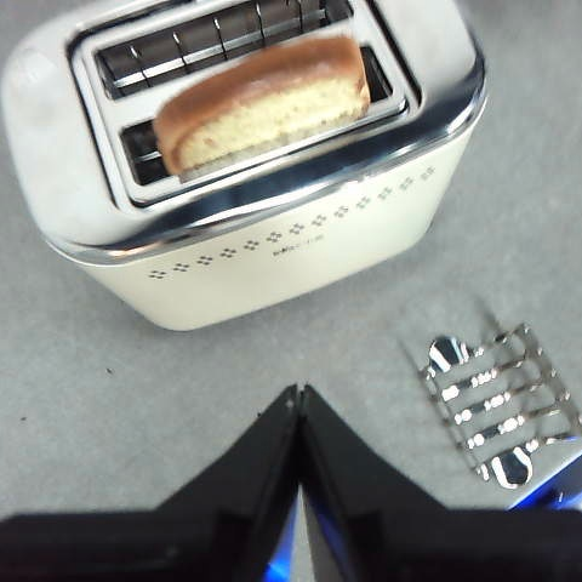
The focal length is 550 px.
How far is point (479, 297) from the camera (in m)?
0.43
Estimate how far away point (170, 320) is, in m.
0.39
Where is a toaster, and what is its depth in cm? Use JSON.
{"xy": [210, 247], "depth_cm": 28.4}
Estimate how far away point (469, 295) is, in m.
0.43
